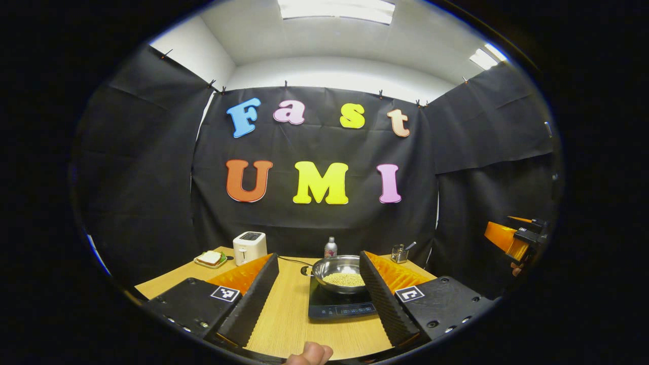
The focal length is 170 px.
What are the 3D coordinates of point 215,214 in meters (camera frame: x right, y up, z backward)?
(-0.706, -0.210, -0.885)

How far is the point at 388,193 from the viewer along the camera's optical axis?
1.023 meters

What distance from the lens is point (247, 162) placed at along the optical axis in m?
0.963

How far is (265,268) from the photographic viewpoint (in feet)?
0.358

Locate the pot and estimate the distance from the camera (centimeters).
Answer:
[340,274], 61.2 centimeters

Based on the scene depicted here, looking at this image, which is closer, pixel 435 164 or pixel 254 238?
pixel 254 238

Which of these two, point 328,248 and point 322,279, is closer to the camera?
point 322,279

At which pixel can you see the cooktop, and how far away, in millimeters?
(338, 302), 387 millimeters

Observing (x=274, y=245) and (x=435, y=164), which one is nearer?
(x=274, y=245)

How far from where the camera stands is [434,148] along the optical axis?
3.563 feet

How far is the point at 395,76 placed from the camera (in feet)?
4.171

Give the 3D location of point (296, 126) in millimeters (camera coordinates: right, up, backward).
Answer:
(-180, 462, -1040)

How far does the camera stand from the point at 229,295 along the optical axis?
57mm

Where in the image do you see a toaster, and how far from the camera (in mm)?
(250, 247), 603 mm

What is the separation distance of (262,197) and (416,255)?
1173 mm

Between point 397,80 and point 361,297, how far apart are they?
6.644 ft

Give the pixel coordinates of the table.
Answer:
[284,319]

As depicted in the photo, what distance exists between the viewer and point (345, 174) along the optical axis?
3.421ft

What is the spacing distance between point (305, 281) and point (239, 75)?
209.5cm

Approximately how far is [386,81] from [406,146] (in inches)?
37.14

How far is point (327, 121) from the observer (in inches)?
42.48
